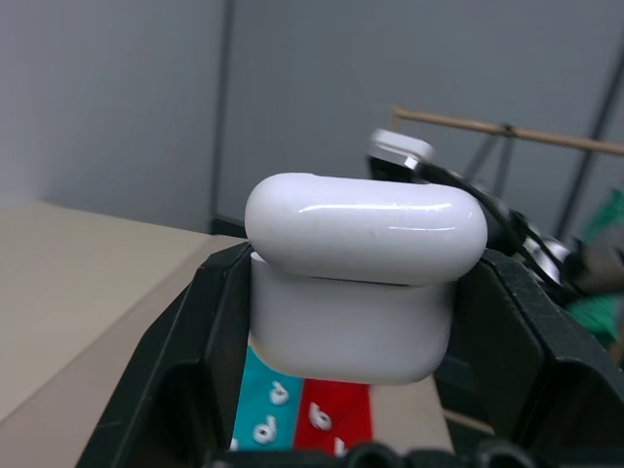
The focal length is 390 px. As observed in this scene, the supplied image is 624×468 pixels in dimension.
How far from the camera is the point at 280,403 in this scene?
1.198 feet

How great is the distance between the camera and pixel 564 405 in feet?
0.20

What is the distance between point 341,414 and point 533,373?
34.4 centimetres

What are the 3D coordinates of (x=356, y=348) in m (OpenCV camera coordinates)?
(0.010, 0.027, 0.091)

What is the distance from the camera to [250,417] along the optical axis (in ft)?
1.14

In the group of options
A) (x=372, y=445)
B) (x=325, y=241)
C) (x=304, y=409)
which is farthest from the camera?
(x=304, y=409)

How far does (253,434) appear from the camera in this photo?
0.33 metres

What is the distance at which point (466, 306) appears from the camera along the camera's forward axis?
88mm

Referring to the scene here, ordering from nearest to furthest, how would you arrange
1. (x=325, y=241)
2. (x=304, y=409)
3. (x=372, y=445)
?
(x=372, y=445)
(x=325, y=241)
(x=304, y=409)

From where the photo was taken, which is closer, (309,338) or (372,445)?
(372,445)

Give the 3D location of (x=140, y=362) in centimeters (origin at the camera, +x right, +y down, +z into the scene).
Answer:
(-2.8, 2.1, 6.2)

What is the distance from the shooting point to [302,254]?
0.08 meters

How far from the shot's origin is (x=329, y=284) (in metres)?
0.09

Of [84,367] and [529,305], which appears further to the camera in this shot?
[84,367]

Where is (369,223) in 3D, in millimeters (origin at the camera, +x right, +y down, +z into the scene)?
(11, -2, 76)

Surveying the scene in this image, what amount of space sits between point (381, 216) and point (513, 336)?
0.03 metres

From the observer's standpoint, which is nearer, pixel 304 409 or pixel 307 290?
pixel 307 290

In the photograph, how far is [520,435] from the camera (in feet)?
0.21

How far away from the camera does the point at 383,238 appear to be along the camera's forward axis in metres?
0.08

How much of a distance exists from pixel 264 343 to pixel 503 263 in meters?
0.06

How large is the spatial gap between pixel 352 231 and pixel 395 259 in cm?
1.0

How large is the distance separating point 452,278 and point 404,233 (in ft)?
0.05

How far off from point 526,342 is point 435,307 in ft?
0.09
